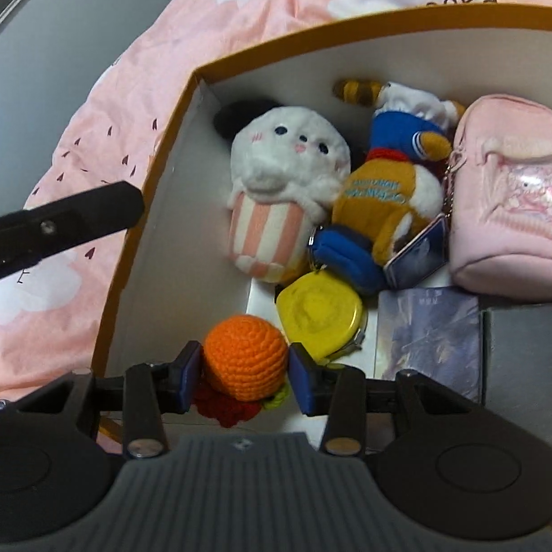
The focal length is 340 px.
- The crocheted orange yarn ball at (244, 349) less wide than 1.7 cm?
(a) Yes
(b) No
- (b) No
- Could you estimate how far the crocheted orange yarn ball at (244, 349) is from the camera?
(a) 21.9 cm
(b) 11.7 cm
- (b) 11.7 cm
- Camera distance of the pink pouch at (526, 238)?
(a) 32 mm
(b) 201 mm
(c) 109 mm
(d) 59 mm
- (c) 109 mm
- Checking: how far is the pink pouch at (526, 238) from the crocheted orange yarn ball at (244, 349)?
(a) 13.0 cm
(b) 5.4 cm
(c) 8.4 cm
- (a) 13.0 cm
